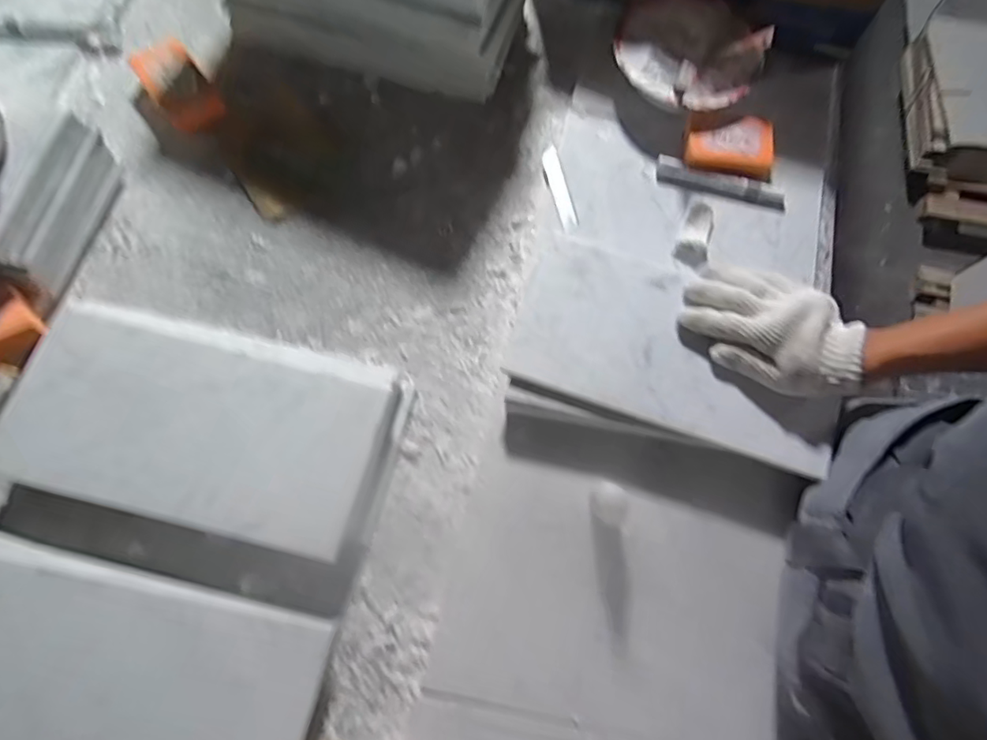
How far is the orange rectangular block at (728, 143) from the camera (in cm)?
61.8
